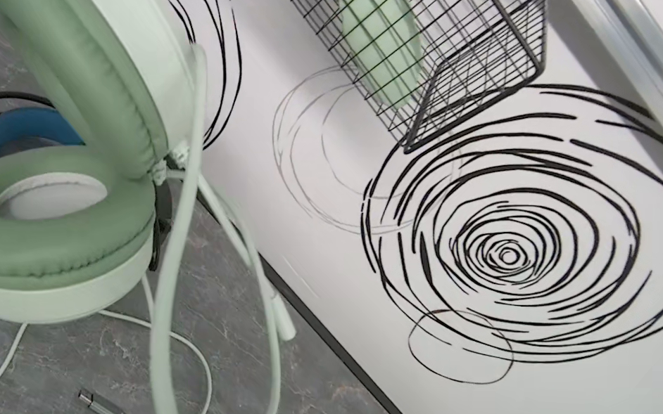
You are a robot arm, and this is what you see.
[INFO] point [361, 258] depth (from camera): 65.0 centimeters
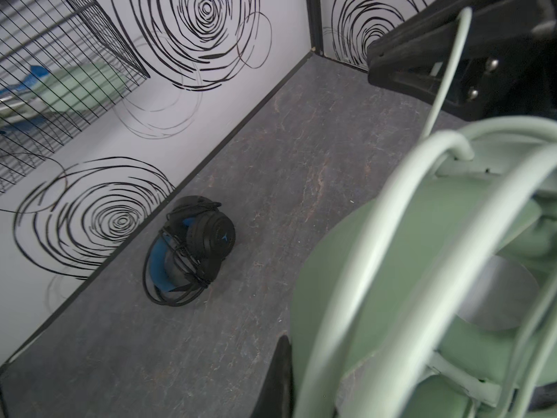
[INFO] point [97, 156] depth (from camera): 52.8 centimeters
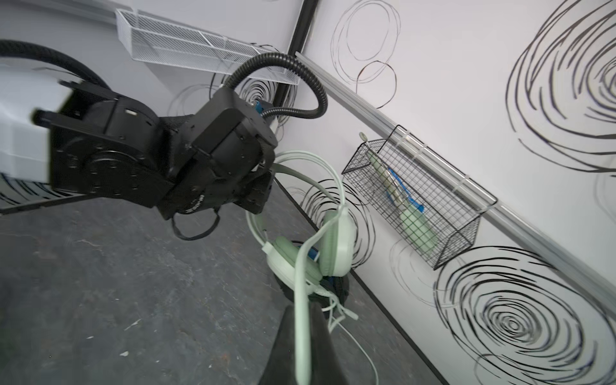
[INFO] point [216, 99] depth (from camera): 19.5 centimeters
